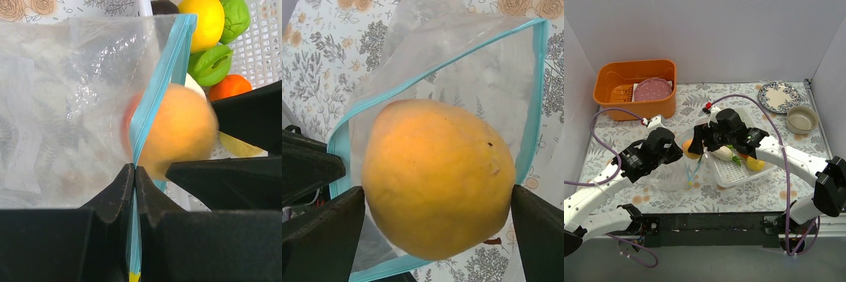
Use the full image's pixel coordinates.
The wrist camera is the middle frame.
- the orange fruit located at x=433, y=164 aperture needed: 7.0 centimetres
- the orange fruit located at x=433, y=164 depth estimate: 11.9 centimetres
